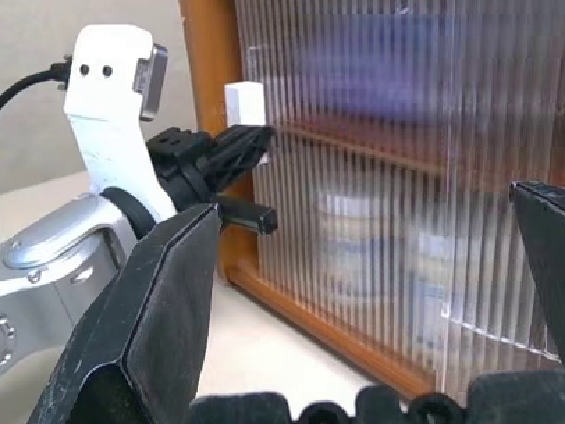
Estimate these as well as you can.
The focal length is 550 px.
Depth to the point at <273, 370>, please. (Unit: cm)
31.8
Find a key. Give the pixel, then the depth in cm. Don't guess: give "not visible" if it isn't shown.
not visible
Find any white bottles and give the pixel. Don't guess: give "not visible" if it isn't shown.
<348, 242>
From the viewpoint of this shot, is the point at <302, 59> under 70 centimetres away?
Yes.
